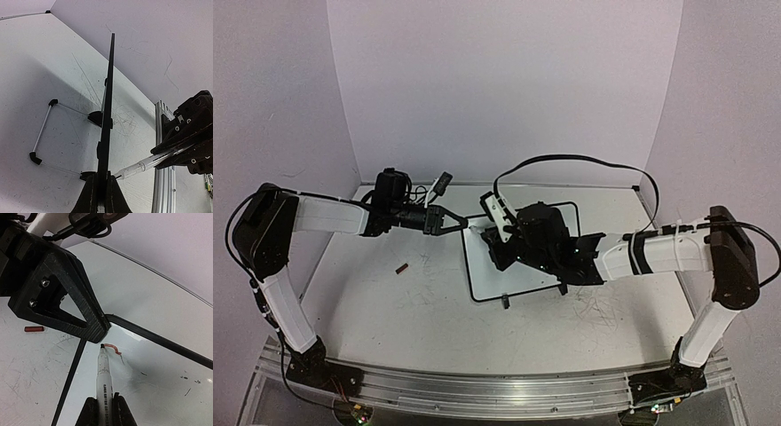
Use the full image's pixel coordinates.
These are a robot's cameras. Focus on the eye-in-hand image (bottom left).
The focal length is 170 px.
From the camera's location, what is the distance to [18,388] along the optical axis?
26.6 centimetres

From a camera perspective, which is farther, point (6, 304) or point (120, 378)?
point (6, 304)

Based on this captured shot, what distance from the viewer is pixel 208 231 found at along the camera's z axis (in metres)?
0.386

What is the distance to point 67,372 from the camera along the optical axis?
30.0 cm

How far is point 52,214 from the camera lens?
124 mm

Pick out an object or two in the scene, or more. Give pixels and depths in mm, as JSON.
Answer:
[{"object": "marker", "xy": [103, 379], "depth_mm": 102}]

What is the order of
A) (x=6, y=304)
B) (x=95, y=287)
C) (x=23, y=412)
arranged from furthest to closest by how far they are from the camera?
(x=95, y=287)
(x=6, y=304)
(x=23, y=412)

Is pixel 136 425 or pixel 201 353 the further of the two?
pixel 201 353

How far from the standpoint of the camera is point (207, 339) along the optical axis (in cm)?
37.7

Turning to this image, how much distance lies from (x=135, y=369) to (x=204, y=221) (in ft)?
1.539

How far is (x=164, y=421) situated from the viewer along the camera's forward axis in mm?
128

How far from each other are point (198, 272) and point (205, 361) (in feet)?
1.514

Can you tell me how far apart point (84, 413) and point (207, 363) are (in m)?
0.095

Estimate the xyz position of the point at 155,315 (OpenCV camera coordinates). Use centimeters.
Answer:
(12.2, -1.0, 41.8)

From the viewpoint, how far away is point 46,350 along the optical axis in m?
0.327

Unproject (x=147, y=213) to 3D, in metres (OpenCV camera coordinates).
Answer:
(0.137, -0.351, 0.492)

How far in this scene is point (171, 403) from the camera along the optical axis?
0.124 m

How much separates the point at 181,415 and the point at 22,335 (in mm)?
336
